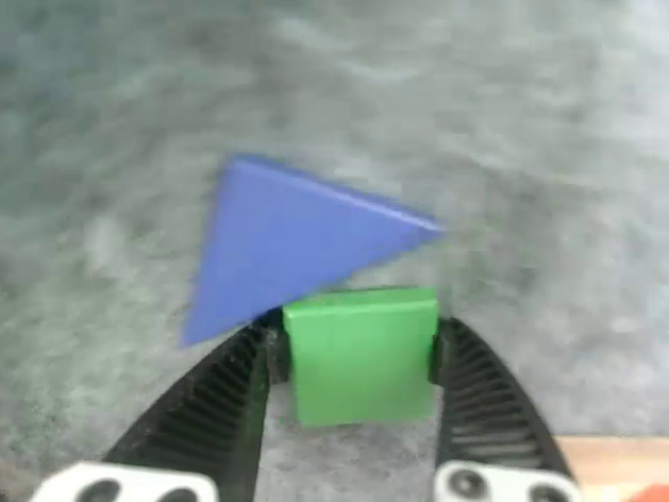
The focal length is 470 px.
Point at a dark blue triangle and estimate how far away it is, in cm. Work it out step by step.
Pixel: (289, 232)
Edge pixels: (254, 156), (314, 292)
Span in pixels = sqrt((314 - 254)^2 + (292 - 156)^2) = 149 px
Real span ≈ 3.3 cm
Depth = focal length * real span / span in pixels = 470 * 3.3 / 149 = 10.4 cm
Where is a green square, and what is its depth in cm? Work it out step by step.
Pixel: (361, 344)
Edge pixels: (292, 361), (430, 352)
Span in pixels = sqrt((430 - 292)^2 + (361 - 352)^2) = 138 px
Real span ≈ 3.3 cm
Depth = focal length * real span / span in pixels = 470 * 3.3 / 138 = 11.2 cm
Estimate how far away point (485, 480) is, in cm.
7.4
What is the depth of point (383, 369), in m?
0.117
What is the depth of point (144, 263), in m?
0.109
